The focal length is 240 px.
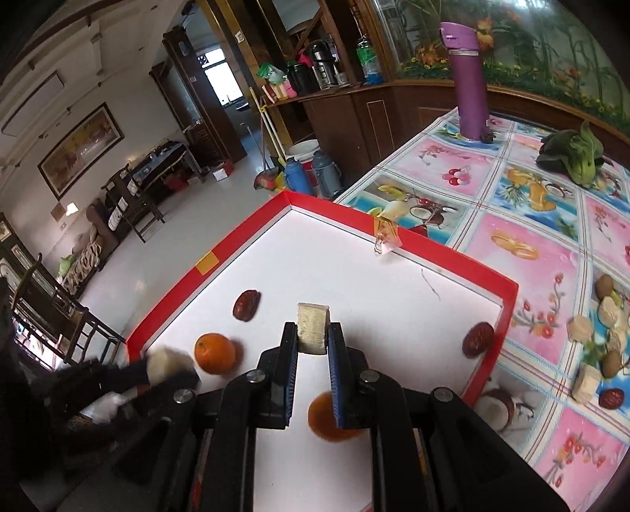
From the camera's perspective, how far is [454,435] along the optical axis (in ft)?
0.152

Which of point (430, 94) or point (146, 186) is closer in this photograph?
point (430, 94)

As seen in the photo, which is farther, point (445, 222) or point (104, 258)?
point (104, 258)

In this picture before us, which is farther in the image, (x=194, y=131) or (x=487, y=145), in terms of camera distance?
(x=194, y=131)

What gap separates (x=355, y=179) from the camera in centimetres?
158.6

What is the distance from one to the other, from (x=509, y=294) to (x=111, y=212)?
4213 millimetres

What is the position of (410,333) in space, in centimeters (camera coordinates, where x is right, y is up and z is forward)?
(6.9, -4.7, 15.7)

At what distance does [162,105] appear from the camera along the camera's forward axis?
3.159 meters

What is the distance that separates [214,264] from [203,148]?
407.3cm

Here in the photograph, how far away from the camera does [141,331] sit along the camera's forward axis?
0.210 metres

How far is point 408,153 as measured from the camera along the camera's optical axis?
0.316 m

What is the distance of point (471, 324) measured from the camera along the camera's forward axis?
0.472 feet

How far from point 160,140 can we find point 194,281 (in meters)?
4.813

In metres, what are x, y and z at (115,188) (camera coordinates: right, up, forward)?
(-2.480, 0.986, 2.196)

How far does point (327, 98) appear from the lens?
118.6cm

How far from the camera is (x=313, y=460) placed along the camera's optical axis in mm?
117

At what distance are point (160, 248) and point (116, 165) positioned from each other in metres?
2.561

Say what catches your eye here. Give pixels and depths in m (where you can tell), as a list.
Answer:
- pale rectangular chunk [313,327]: 0.115 m
- tray [236,252]: 0.263 m
- green leafy vegetable [575,154]
- purple flask [469,79]
